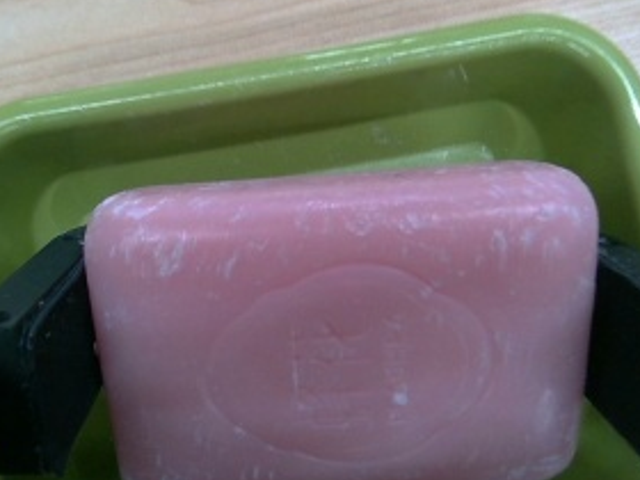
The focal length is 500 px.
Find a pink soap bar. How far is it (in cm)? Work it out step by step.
Position in the image: (344, 314)
Endpoints: (100, 353), (588, 319)
Apparent size = √((588 - 100)² + (353 - 319)²) = 489 px
True size ≈ 7.2 cm
Depth = focal length · true size / apparent size = 500 · 7.2 / 489 = 7.4 cm
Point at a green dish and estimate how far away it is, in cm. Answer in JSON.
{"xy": [515, 88], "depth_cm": 9.9}
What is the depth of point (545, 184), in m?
0.068
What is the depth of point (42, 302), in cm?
7.0
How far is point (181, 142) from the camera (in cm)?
9.8
